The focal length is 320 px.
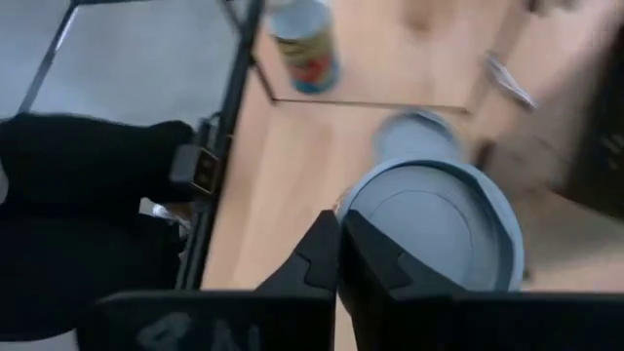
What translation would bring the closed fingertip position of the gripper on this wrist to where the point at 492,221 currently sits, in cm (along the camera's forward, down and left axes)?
(0.2, -0.2, -5.4)

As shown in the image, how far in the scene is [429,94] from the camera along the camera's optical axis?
0.37 m

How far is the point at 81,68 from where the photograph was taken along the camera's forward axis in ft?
5.44

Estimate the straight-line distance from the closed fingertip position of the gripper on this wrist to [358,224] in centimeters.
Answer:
1.9

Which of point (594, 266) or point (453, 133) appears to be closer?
point (453, 133)

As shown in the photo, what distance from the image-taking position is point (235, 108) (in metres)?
0.41

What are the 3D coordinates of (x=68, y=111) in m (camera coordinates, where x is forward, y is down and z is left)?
(1.564, -0.317, 1.224)

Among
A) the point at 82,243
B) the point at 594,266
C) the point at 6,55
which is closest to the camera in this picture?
the point at 594,266

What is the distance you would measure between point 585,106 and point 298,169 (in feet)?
0.73

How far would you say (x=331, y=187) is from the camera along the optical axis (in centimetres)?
30.2

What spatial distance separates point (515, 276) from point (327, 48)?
0.29 m

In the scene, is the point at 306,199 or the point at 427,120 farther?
the point at 306,199

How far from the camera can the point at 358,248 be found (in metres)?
0.08

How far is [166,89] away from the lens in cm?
149.2

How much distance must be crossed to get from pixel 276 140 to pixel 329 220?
0.811 feet

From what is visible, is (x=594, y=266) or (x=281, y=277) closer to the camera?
(x=281, y=277)

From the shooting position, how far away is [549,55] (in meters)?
0.36

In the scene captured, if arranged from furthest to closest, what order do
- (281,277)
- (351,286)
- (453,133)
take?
(453,133)
(351,286)
(281,277)

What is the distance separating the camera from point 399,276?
62mm

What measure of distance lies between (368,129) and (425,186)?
209 mm

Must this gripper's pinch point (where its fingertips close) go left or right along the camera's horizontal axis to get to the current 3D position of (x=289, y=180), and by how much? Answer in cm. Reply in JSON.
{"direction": "left", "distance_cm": 3.3}

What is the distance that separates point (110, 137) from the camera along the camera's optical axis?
2.006ft

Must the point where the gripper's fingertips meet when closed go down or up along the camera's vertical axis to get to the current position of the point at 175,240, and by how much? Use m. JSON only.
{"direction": "down", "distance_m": 0.104}

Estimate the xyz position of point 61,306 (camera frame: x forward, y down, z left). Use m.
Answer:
(0.528, 0.225, 0.425)

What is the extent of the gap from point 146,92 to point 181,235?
3.874 ft

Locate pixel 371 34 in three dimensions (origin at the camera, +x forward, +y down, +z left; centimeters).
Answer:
(41.3, -18.5, -8.0)

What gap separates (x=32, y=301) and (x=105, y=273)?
0.406 ft
